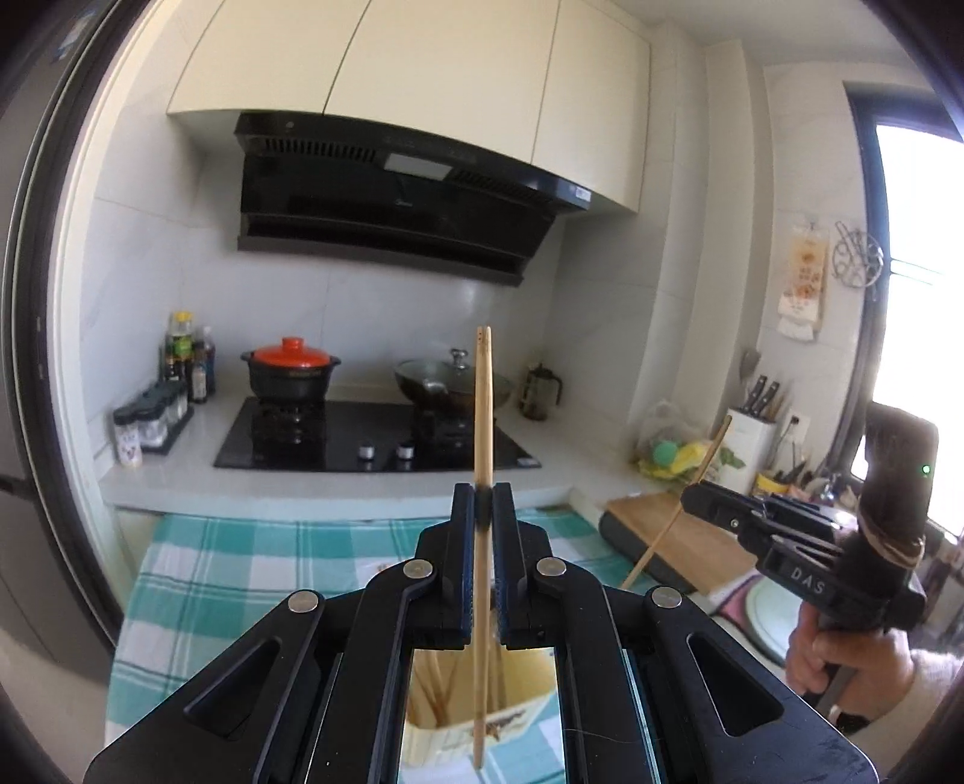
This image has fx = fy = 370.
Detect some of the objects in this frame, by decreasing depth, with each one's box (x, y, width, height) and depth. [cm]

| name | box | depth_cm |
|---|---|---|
| black gas stove | [214, 397, 326, 76] | 84.0 |
| black range hood | [236, 112, 356, 173] | 75.3 |
| black pot with red lid | [242, 337, 98, 67] | 73.6 |
| wooden cutting board | [606, 492, 150, 103] | 56.8 |

